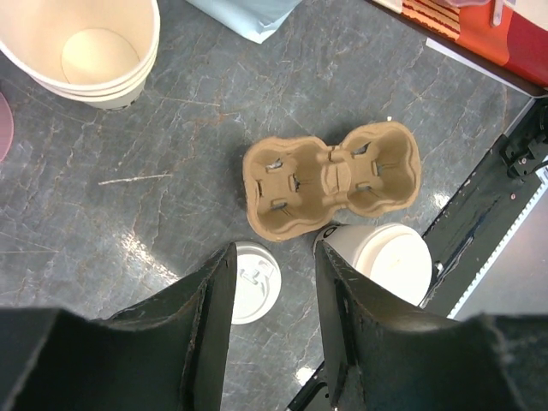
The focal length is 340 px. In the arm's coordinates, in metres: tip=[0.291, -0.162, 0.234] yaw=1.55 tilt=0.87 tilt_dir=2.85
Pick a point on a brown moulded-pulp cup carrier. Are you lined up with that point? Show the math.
Brown moulded-pulp cup carrier: at (300, 179)
Where the gripper would land if it went straight down: (216, 213)
Offset right in the picture: about 0.094 m
Offset up in the picture: about 0.037 m
Picture right, in the arm's axes = (cos(yaw), sin(yaw)) = (cos(1.55), sin(1.55)) = (0.021, 1.000)
Picture up, in the arm's axes = (-sin(yaw), cos(yaw)) = (-1.000, 0.021)
Move = offset right * picture right + offset up * picture up = 0.094 * (0.021, 1.000) + 0.037 * (-1.000, 0.021) = (-0.035, 0.095) m
Target = tip + move = (0.291, -0.162) + (-0.035, 0.095) = (0.256, -0.067) m
Length of the move = sqrt((-0.035)^2 + 0.095^2) = 0.101 m
Lined up (within 0.02 m)? 0.101 >= 0.02, so no
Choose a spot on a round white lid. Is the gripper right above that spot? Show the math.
Round white lid: at (259, 276)
Where the gripper would land if it went straight down: (216, 213)
Offset right in the picture: about 0.042 m
Offset up in the picture: about -0.068 m
Picture right, in the arm's axes = (cos(yaw), sin(yaw)) = (cos(1.55), sin(1.55)) = (0.021, 1.000)
Picture up, in the arm's axes = (-sin(yaw), cos(yaw)) = (-1.000, 0.021)
Move = offset right * picture right + offset up * picture up = 0.042 * (0.021, 1.000) + (-0.068) * (-1.000, 0.021) = (0.069, 0.041) m
Target = tip + move = (0.291, -0.162) + (0.069, 0.041) = (0.360, -0.121) m
Length of the move = sqrt(0.069^2 + 0.041^2) = 0.080 m
Lined up (within 0.02 m)? 0.080 >= 0.02, so no
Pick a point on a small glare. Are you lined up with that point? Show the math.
Small glare: at (305, 372)
Where the gripper would land if it went straight down: (216, 213)
Offset right in the picture: about 0.106 m
Offset up in the picture: about -0.204 m
Picture right, in the arm's axes = (cos(yaw), sin(yaw)) = (cos(1.55), sin(1.55)) = (0.021, 1.000)
Picture up, in the arm's axes = (-sin(yaw), cos(yaw)) = (-1.000, 0.021)
Move = offset right * picture right + offset up * picture up = 0.106 * (0.021, 1.000) + (-0.204) * (-1.000, 0.021) = (0.206, 0.102) m
Target = tip + move = (0.291, -0.162) + (0.206, 0.102) = (0.497, -0.060) m
Length of the move = sqrt(0.206^2 + 0.102^2) = 0.230 m
Lined up (within 0.02 m)? 0.230 >= 0.02, so no
